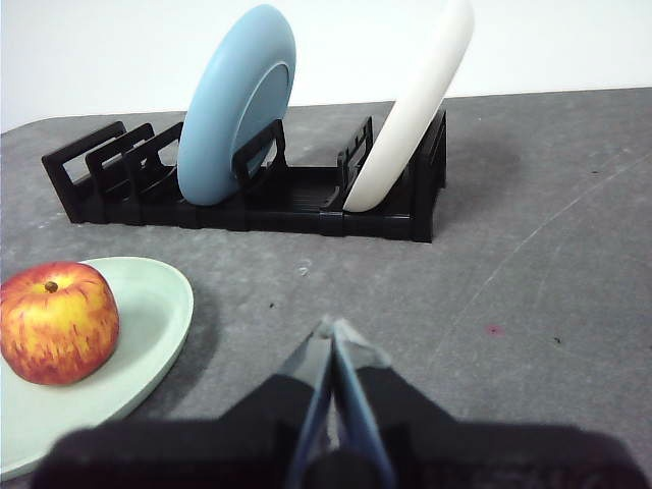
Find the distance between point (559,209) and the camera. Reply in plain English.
Somewhere near 409 millimeters.

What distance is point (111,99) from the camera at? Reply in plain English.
907 millimeters.

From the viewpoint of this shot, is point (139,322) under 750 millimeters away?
yes

